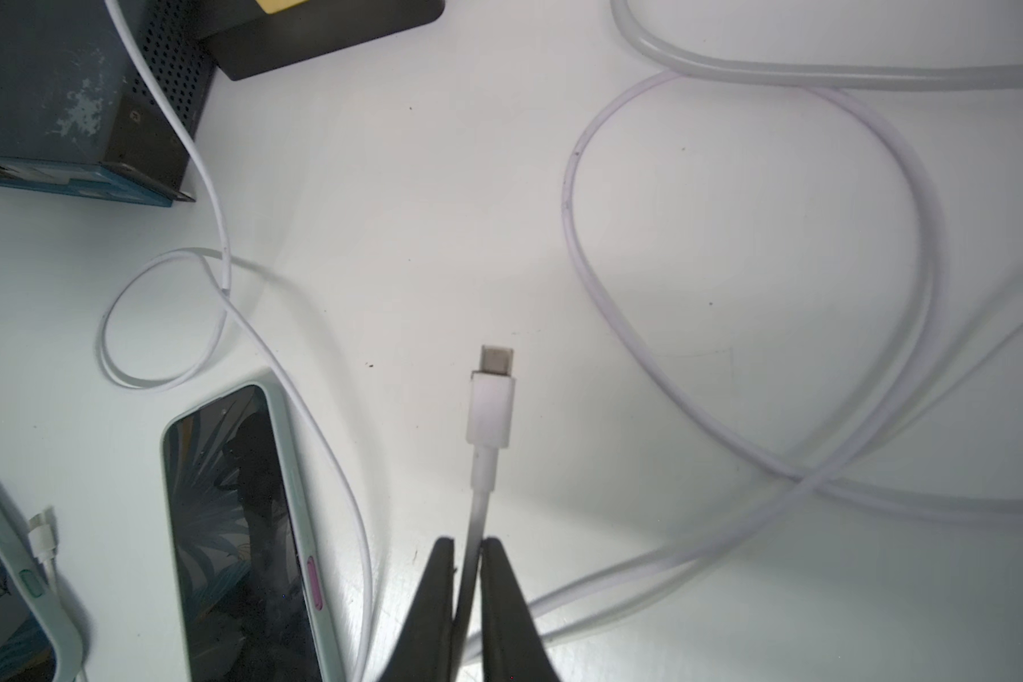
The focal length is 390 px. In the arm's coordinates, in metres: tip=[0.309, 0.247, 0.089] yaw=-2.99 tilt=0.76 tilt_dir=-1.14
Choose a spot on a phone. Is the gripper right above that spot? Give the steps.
Phone: pixel (255, 608)
Where the gripper would land: (511, 511)
Offset right in the image ≈ -0.119 m
Offset up in the image ≈ -0.045 m
Image right, in the arm's axes = (cos(yaw), sin(yaw)) = (cos(-2.99), sin(-2.99)) = (-0.989, -0.151)
Image up, in the arm's axes = (-sin(yaw), cos(yaw)) = (0.151, -0.989)
Move = offset right × image right + offset up × image up = -0.119 × (-0.989, -0.151) + (-0.045) × (0.151, -0.989) = (0.111, 0.062) m
Goal = tip + move = (0.309, 0.247) + (0.111, 0.062) = (0.420, 0.309) m
Length of the move = √(0.111² + 0.062²) = 0.127 m
Lined up (within 0.02 m)? 0.127 ≥ 0.02, so no
